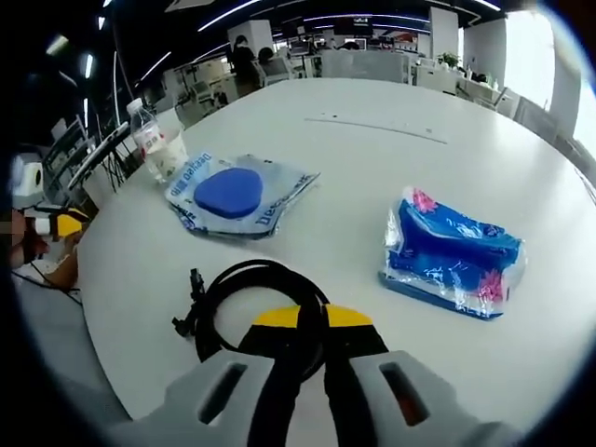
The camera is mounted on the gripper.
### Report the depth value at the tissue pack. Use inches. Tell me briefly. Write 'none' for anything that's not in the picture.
Estimated at 5.1 inches.

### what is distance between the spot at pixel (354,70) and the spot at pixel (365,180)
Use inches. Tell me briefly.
Around 36.8 inches.

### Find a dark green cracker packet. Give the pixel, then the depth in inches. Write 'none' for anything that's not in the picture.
none

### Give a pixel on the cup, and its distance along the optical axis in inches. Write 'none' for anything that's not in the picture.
(169,154), 9.0 inches

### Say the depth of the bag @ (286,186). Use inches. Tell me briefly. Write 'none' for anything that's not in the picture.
Roughly 8.9 inches.

